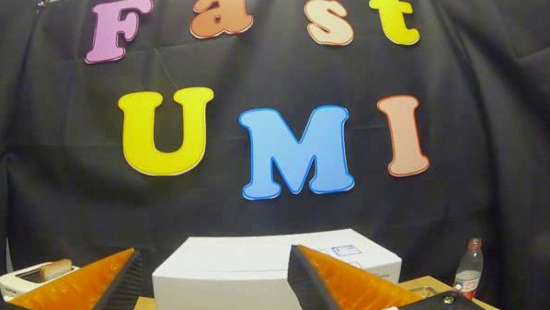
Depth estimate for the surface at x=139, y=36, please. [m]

Somewhere near 0.932 m.

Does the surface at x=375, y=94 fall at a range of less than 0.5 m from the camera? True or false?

false

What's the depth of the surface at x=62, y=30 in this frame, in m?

Depth: 0.865 m.

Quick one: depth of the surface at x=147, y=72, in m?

The camera is 0.915 m from the surface at x=147, y=72.

